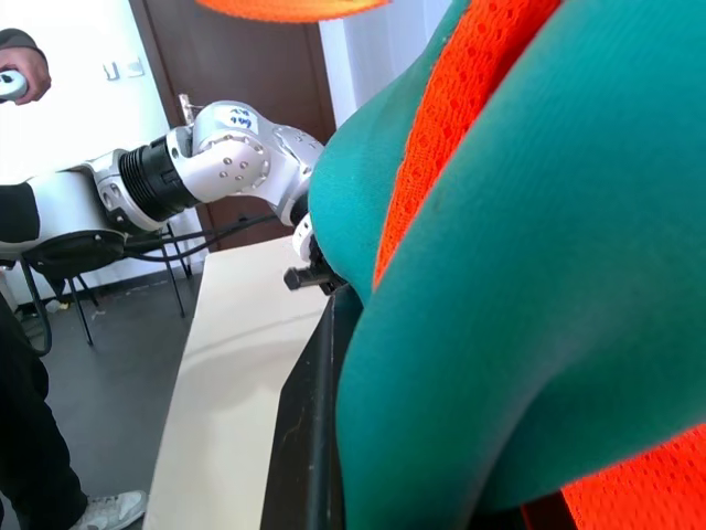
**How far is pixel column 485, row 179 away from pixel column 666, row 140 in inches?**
0.8 inches.

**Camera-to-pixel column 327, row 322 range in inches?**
3.0 inches.

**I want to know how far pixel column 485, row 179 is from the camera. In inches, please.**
2.0 inches.

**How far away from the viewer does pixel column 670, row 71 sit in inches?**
1.8 inches.

